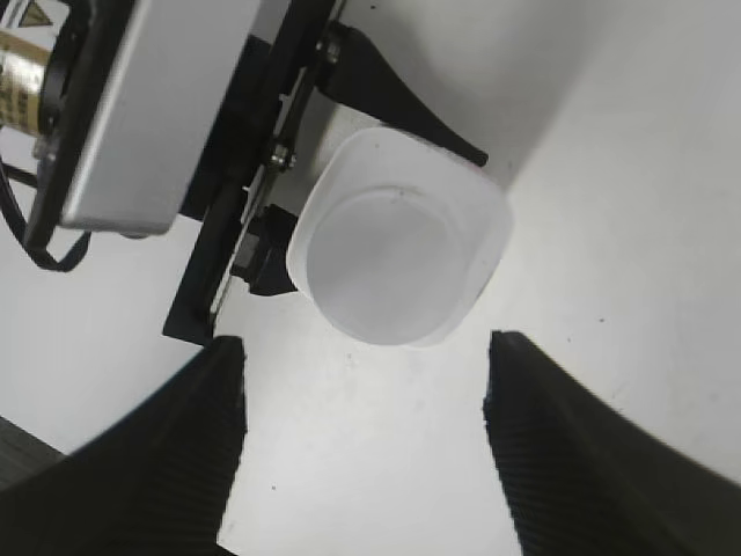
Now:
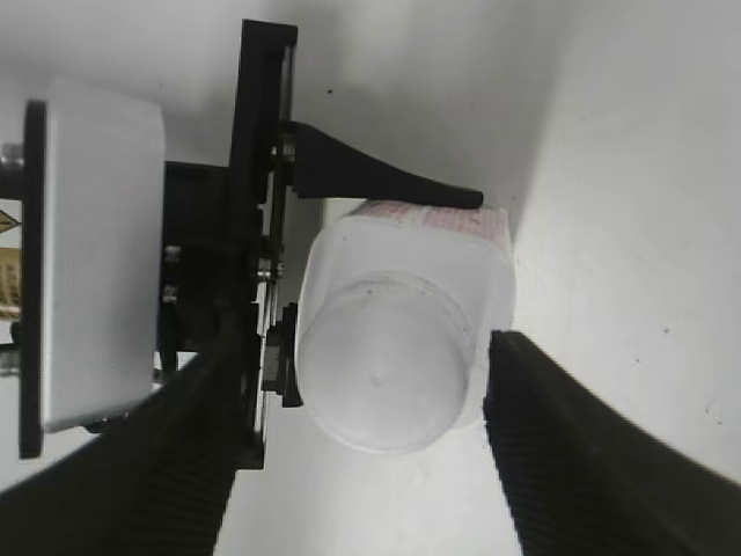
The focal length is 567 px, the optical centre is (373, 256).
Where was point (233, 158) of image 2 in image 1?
[278, 38]
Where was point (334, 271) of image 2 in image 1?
[357, 172]
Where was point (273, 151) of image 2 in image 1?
[318, 46]
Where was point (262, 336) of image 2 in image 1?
[243, 224]
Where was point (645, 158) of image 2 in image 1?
[638, 171]
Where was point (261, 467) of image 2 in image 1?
[206, 345]
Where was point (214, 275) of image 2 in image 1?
[232, 144]
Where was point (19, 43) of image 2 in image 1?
out of view
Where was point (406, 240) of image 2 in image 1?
[433, 165]
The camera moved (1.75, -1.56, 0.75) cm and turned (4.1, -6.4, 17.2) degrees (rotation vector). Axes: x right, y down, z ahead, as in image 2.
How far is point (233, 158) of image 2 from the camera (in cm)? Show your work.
Same point in image 1: (278, 38)
Lens distortion: small
With the camera's turn undone = (278, 38) rotated by (-4.1, 6.4, -17.2) degrees = (291, 113)
Shift in x = 291 − 233 = 58 px
Pixels from centre = 291 − 373 = -82 px
Depth = (focal length × move right − pixels from centre × move ahead) ÷ shift = (567 × 1.75 − (-82) × 0.75) ÷ 58 = (992.25 − (-61.5)) ÷ 58 = 1053.75 ÷ 58 = 18.2 cm
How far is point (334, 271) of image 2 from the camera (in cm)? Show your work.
Same point in image 1: (357, 172)
Lens distortion: small
With the camera's turn undone = (357, 172) rotated by (-4.1, 6.4, -17.2) degrees = (401, 211)
Shift in x = 401 − 334 = 67 px
Pixels from centre = 401 − 373 = 28 px
Depth = (focal length × move right − pixels from centre × move ahead) ÷ shift = (567 × 1.75 − 28 × 0.75) ÷ 67 = (992.25 − 21) ÷ 67 = 971.25 ÷ 67 = 14.5 cm
